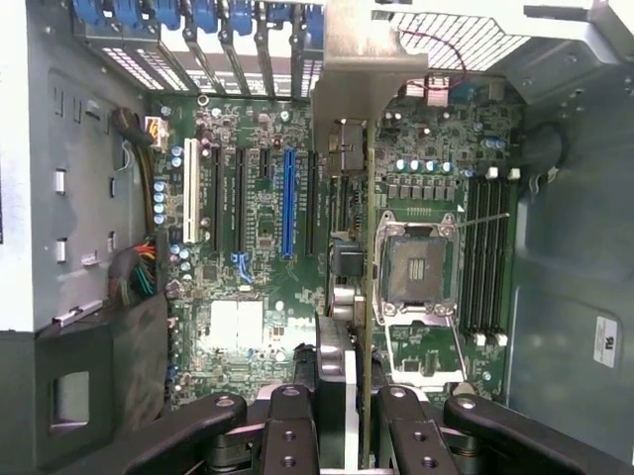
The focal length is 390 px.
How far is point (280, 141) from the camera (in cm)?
33.4
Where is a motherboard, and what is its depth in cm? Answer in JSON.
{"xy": [254, 210], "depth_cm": 33.8}
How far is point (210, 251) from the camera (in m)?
0.337
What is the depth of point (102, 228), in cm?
26.3
